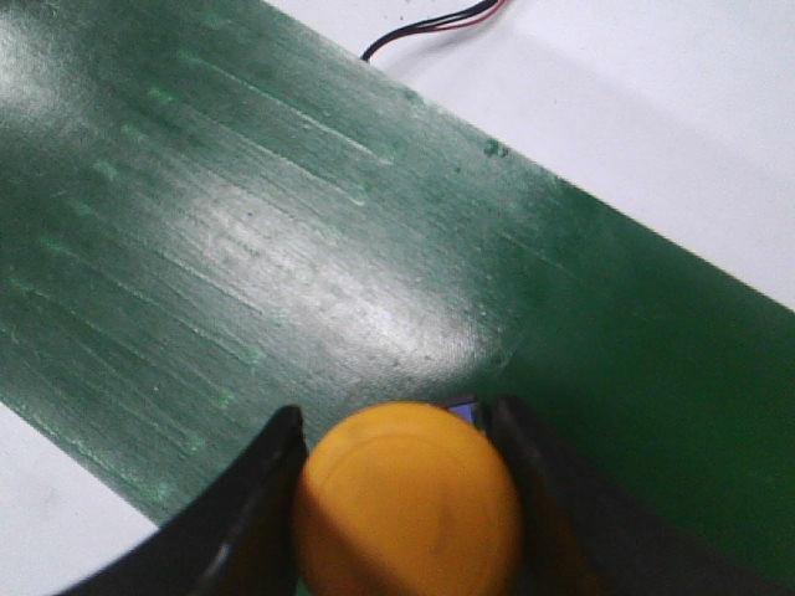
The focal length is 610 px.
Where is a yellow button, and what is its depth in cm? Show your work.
Location: (406, 509)
Opposite edges: (296, 499), (517, 499)
Size in the image = 517 − 296 = 221 px
True size ≈ 3.3 cm
Depth = focal length × true size / size in the image = 610 × 3.3 / 221 = 9.1 cm
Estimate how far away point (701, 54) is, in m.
0.258
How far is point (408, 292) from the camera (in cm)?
17.6
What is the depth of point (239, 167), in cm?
18.7
